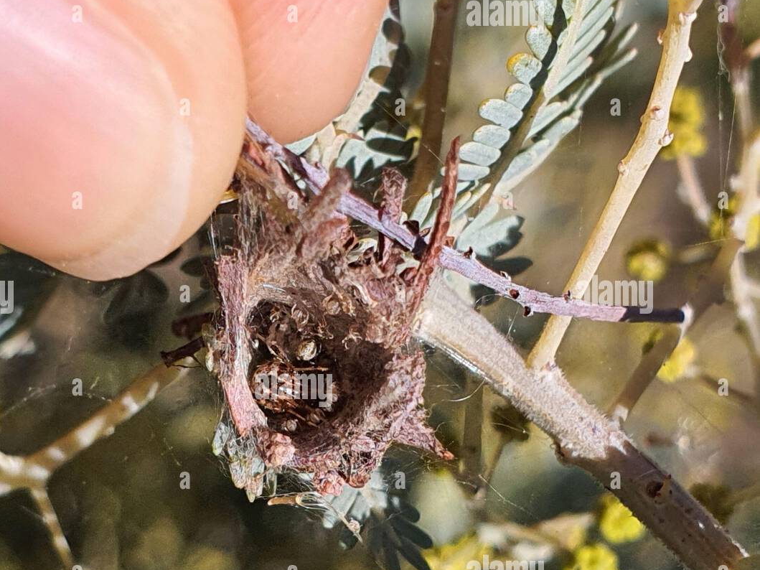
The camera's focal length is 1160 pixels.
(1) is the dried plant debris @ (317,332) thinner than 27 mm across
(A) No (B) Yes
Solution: (B) Yes
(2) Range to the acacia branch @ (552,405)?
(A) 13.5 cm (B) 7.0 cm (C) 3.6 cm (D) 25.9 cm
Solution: (B) 7.0 cm
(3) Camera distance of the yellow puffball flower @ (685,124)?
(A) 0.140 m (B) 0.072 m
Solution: (B) 0.072 m
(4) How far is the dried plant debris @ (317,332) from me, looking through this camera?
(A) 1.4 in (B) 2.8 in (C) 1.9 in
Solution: (B) 2.8 in
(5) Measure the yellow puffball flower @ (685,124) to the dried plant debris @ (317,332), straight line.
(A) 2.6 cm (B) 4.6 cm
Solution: (A) 2.6 cm
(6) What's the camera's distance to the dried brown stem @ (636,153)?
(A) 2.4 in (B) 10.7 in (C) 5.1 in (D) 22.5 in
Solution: (A) 2.4 in
